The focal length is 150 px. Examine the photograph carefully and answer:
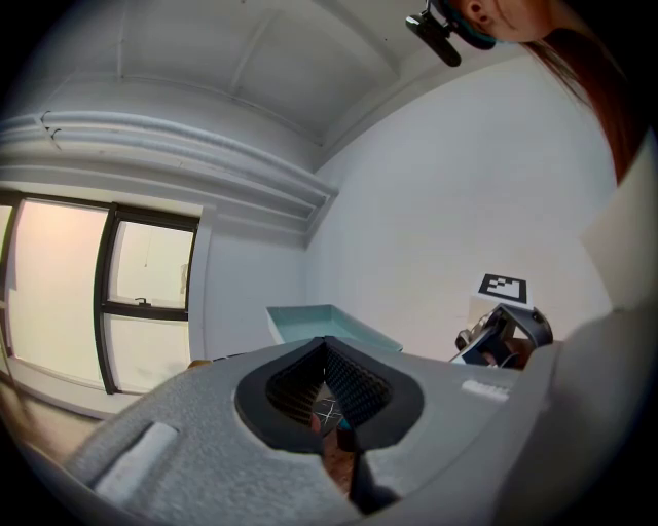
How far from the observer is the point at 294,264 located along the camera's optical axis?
1525mm

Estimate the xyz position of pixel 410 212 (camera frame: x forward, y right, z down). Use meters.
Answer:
(0.829, 0.482, -0.291)

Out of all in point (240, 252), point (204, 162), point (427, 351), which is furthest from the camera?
point (240, 252)

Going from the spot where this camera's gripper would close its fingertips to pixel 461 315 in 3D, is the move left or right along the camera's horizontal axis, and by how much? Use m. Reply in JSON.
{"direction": "right", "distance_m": 0.602}

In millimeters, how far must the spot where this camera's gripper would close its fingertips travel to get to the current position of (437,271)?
788

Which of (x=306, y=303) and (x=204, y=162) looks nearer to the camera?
(x=204, y=162)

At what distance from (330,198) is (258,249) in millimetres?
816

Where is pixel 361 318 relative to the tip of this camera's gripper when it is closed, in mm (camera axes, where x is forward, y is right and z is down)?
(888, 213, 335)

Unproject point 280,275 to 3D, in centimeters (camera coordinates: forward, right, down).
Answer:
(141.1, -45.3, 13.5)

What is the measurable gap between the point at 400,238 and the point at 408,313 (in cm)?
43.1

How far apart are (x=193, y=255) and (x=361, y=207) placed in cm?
131.8

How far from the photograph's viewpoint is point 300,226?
1640 millimetres

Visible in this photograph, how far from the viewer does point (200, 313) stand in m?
0.93

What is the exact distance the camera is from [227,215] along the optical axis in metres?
1.17

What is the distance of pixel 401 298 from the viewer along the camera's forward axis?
0.81m

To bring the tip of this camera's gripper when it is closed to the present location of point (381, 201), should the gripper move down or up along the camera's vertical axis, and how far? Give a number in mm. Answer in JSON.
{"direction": "up", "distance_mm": 460}

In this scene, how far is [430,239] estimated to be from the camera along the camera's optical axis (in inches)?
28.74

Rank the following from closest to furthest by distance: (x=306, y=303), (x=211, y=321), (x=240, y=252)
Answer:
(x=211, y=321), (x=240, y=252), (x=306, y=303)

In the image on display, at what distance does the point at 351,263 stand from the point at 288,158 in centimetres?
141.0

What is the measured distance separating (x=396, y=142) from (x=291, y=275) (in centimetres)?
144.8

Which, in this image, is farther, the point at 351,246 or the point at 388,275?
the point at 351,246

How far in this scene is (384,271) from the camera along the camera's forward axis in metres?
0.92

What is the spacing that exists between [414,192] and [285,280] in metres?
1.26

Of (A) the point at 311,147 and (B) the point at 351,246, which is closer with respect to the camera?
(B) the point at 351,246

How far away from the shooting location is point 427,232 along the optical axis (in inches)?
29.38

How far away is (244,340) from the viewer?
1.11 meters

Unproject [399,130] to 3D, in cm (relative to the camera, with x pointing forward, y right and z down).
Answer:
(90.7, 53.4, -98.8)
